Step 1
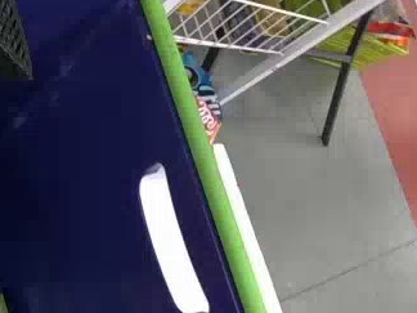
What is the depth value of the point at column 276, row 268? 1.12 m
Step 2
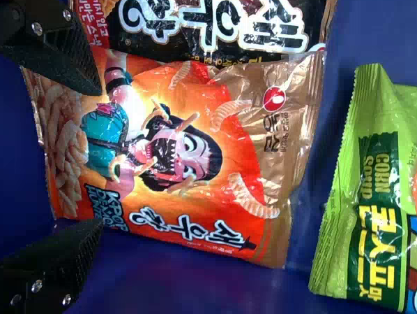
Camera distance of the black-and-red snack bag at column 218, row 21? 0.18 m
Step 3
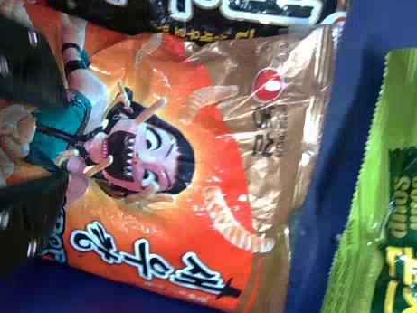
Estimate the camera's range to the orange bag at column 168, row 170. 0.18 m
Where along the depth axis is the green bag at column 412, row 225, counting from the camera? 0.16 m
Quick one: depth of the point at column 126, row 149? 0.18 m
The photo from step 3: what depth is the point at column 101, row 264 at 0.21 m
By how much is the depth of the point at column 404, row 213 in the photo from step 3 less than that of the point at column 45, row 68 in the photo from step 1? 0.25 m
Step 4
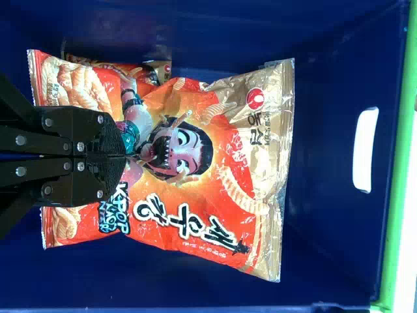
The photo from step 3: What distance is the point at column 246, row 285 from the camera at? 0.20 m
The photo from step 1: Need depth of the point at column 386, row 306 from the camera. 1.36 m
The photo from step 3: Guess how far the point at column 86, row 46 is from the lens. 0.18 m
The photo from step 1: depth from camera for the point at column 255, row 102 1.30 m
